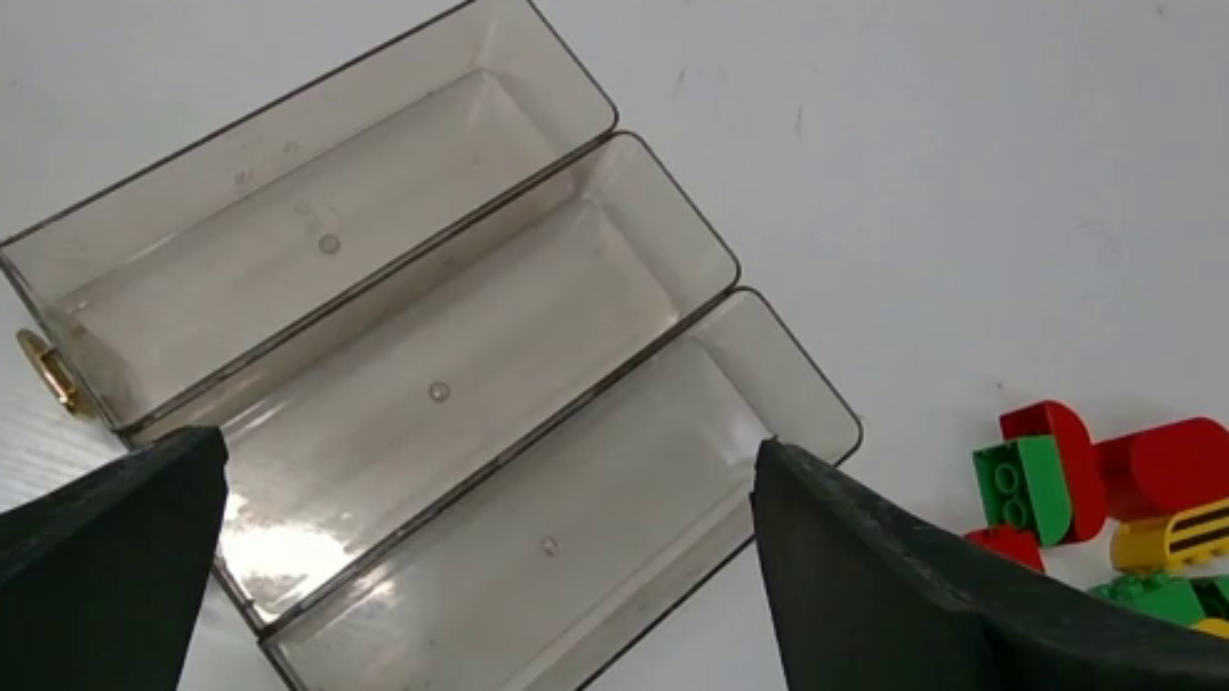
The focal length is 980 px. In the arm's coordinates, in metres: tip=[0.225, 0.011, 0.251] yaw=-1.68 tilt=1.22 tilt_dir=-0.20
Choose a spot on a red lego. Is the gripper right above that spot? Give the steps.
Red lego: at (1051, 416)
Where the gripper would land: (362, 593)
Gap right in the picture ≈ 0.295 m
Gap up in the picture ≈ 0.080 m
Picture right, in the arm's axes = (cos(yaw), sin(yaw)) = (cos(-1.68), sin(-1.68)) = (-0.109, -0.994)
Picture up, in the arm's axes = (-sin(yaw), cos(yaw)) = (0.994, -0.109)
Move = gap right · picture right + gap up · picture up = 0.295 · (-0.109, -0.994) + 0.080 · (0.994, -0.109) = (0.047, -0.302) m
Goal = tip + move = (0.225, 0.011) + (0.047, -0.302) = (0.272, -0.291) m
Distance to move = √(0.047² + (-0.302)²) = 0.306 m
Lined up (within 0.02 m)? 0.306 ≥ 0.02, so no
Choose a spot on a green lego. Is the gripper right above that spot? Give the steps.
Green lego: at (1016, 475)
Where the gripper would land: (362, 593)
Gap right in the picture ≈ 0.279 m
Gap up in the picture ≈ 0.054 m
Picture right, in the arm's axes = (cos(yaw), sin(yaw)) = (cos(-1.68), sin(-1.68)) = (-0.109, -0.994)
Picture up, in the arm's axes = (-sin(yaw), cos(yaw)) = (0.994, -0.109)
Move = gap right · picture right + gap up · picture up = 0.279 · (-0.109, -0.994) + 0.054 · (0.994, -0.109) = (0.023, -0.283) m
Goal = tip + move = (0.225, 0.011) + (0.023, -0.283) = (0.248, -0.272) m
Distance to move = √(0.023² + (-0.283)²) = 0.284 m
Lined up (within 0.02 m)? 0.284 ≥ 0.02, so no
